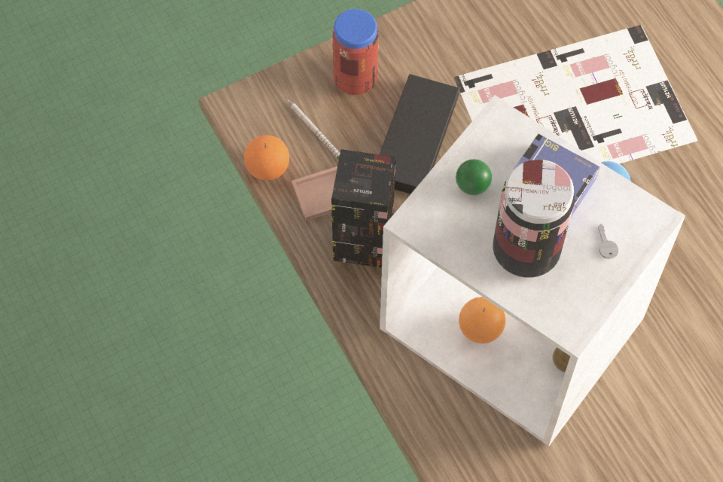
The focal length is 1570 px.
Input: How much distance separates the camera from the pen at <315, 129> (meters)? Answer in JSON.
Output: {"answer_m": 2.25}
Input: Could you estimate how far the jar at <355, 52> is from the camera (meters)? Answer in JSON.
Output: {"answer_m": 2.18}
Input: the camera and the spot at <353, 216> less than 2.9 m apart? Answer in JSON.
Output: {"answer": true}
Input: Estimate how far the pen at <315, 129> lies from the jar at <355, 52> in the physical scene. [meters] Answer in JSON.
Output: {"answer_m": 0.14}
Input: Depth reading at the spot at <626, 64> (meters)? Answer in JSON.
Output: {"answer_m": 2.31}
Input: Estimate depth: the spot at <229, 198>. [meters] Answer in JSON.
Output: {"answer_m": 3.26}
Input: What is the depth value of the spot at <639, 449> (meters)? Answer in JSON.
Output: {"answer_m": 2.05}
